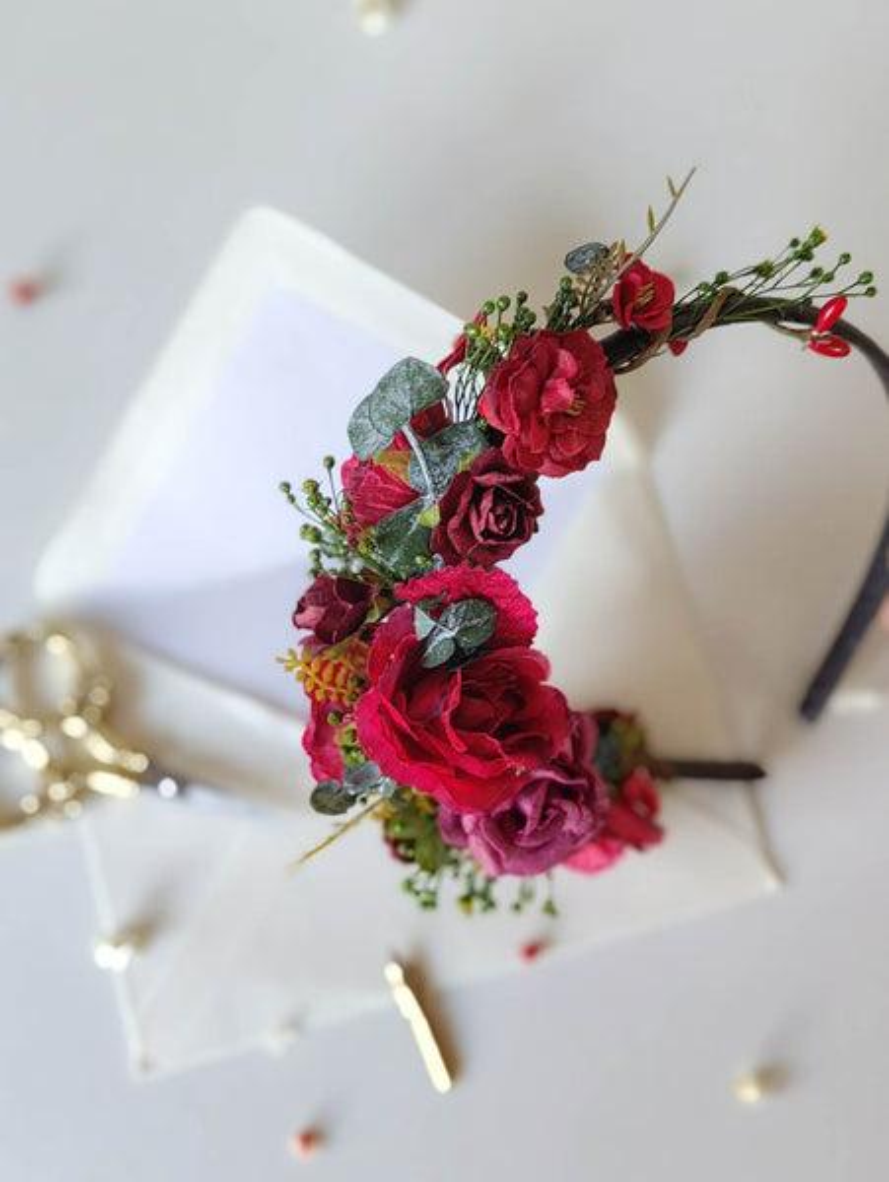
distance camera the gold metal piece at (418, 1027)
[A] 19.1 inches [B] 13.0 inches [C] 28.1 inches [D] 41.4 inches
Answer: [A] 19.1 inches
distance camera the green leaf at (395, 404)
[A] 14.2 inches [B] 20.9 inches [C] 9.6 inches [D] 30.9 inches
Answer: [A] 14.2 inches
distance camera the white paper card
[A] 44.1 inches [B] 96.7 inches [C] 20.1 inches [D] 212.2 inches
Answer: [C] 20.1 inches
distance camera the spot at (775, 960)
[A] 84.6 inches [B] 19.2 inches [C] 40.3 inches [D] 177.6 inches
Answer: [B] 19.2 inches
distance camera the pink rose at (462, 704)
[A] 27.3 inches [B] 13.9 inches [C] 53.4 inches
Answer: [B] 13.9 inches
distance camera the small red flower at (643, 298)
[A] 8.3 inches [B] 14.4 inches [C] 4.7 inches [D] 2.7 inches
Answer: [B] 14.4 inches
